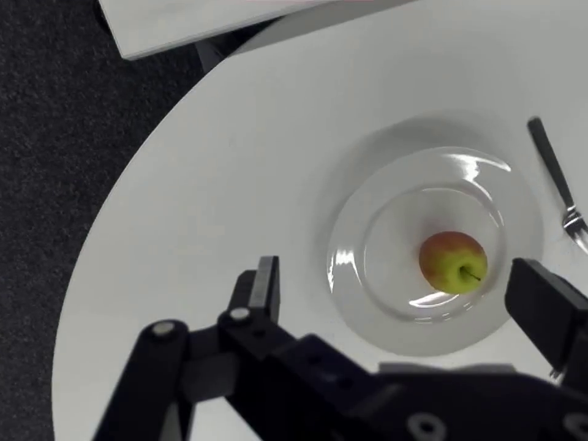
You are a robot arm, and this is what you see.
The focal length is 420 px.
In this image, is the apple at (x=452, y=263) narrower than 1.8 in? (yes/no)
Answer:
No
